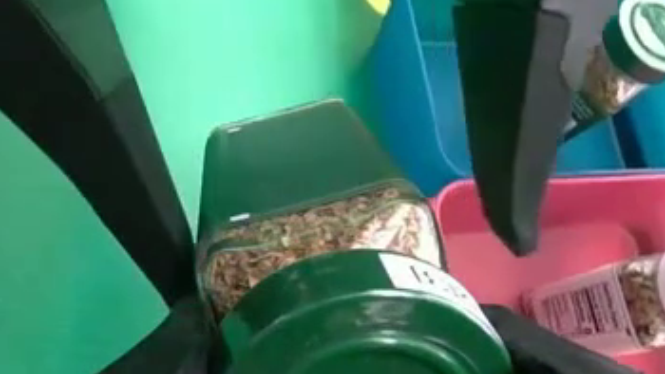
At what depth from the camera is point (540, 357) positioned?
0.269 feet

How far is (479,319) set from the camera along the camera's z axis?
0.286 ft

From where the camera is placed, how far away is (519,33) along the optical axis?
11.9 centimetres

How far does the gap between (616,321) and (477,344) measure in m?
0.240

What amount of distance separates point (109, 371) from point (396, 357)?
0.039m

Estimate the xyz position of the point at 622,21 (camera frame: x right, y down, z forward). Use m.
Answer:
(0.135, -0.077, 0.302)

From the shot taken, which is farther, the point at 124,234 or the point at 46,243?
the point at 46,243

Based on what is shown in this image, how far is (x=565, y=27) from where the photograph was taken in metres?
0.115

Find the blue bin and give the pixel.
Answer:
(430, 78)

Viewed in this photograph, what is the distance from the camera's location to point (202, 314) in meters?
0.100

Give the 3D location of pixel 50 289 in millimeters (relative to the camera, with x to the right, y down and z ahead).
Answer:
(-132, 48, 280)

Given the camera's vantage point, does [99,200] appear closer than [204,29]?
Yes

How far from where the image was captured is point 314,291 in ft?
0.278

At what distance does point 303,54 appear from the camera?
0.369 m

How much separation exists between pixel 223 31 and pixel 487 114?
25.3 centimetres

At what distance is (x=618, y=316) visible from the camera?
0.963 ft

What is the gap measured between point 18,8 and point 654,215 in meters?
0.379

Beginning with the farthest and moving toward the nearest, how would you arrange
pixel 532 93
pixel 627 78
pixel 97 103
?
1. pixel 627 78
2. pixel 532 93
3. pixel 97 103
